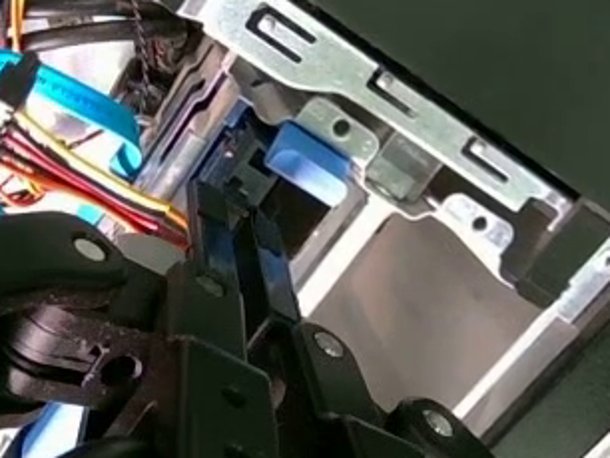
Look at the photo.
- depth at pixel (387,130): 0.16 meters
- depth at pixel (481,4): 0.14 meters
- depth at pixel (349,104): 0.16 meters
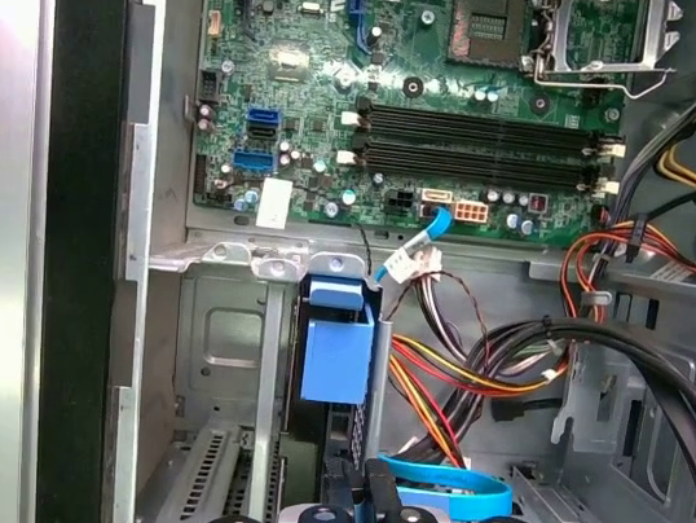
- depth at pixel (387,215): 0.30 meters
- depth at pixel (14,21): 0.29 meters
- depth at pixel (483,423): 0.33 meters
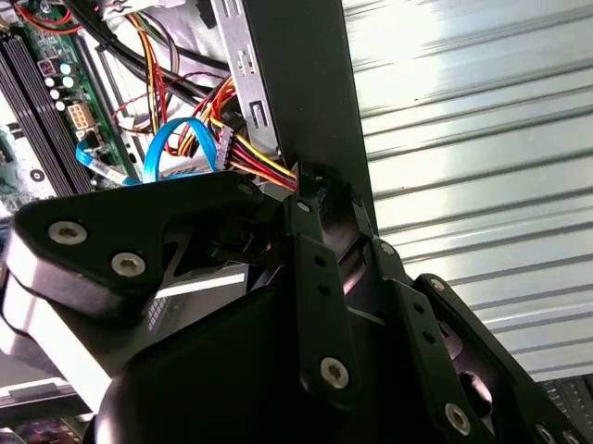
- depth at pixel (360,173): 0.16 meters
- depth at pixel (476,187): 0.35 meters
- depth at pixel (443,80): 0.31 meters
